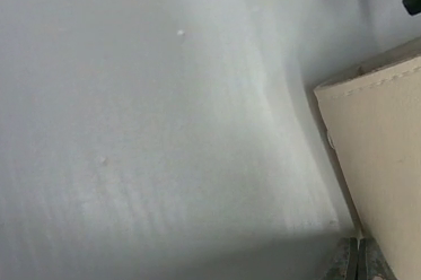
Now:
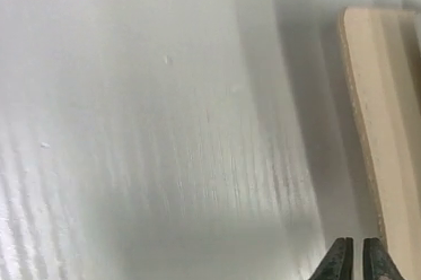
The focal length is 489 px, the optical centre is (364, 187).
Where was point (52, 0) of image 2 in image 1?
out of view
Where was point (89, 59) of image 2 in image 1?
out of view
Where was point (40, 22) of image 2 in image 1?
out of view
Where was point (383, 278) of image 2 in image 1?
on the gripper
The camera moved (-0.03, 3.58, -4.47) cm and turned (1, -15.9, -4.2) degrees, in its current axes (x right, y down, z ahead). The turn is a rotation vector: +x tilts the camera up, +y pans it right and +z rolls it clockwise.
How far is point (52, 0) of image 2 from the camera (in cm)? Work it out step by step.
Match in image 1: out of view, so can't triangulate
Depth ~ 12.8 cm
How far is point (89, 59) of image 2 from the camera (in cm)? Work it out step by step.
Match in image 1: out of view, so can't triangulate
Depth ~ 13.3 cm
